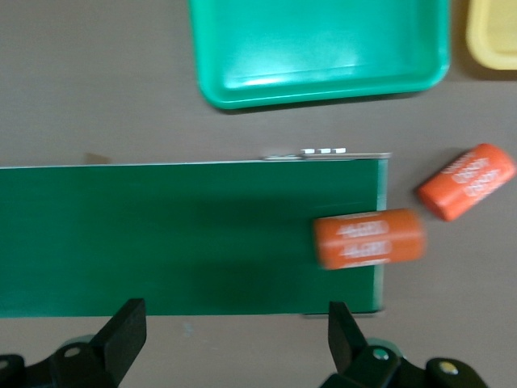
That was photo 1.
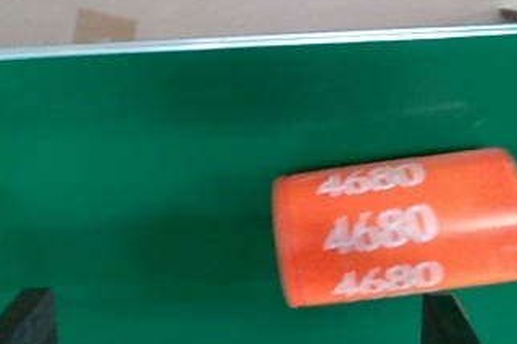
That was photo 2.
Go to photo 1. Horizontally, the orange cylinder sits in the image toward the right.
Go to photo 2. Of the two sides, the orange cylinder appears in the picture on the right.
